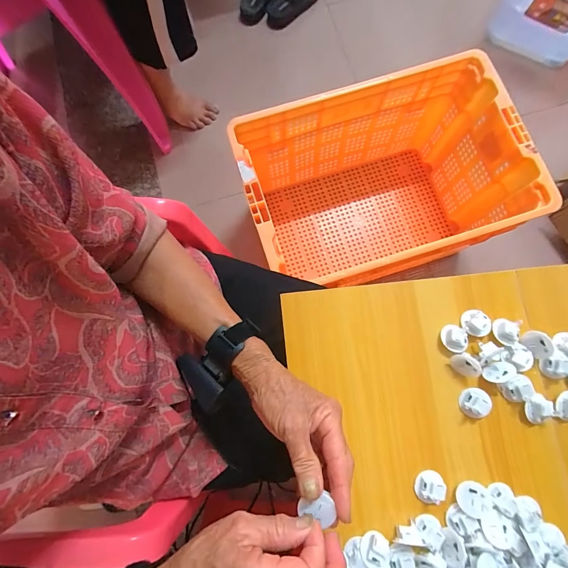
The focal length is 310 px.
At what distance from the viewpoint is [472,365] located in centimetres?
34.9

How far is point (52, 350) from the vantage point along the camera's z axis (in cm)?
25.6

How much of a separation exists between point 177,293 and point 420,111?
2.642 ft

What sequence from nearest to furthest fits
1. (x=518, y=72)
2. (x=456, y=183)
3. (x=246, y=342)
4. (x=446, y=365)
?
(x=246, y=342)
(x=446, y=365)
(x=456, y=183)
(x=518, y=72)

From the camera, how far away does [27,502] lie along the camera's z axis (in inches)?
10.46

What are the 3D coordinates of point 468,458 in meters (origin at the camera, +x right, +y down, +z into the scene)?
(0.210, 0.197, 0.349)

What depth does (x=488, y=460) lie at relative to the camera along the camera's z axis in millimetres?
346

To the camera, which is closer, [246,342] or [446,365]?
[246,342]

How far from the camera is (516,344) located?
362 mm

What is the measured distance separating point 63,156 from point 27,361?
15.2cm

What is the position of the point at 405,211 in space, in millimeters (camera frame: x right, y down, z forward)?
(371, -221, 954)

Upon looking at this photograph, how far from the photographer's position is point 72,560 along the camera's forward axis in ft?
1.10

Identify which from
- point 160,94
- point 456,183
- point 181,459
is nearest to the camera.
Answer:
point 181,459

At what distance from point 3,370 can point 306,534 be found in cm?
25.3

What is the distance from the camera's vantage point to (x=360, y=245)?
3.053 feet

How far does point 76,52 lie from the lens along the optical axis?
1039mm

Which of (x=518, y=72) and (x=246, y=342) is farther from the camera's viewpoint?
(x=518, y=72)

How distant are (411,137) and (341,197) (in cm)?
25.5

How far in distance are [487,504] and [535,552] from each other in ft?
0.19

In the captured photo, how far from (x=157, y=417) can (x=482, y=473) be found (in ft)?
1.24

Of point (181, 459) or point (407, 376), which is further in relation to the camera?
point (181, 459)

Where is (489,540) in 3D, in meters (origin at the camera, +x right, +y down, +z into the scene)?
(0.210, 0.262, 0.313)

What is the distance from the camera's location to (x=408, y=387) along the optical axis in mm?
373
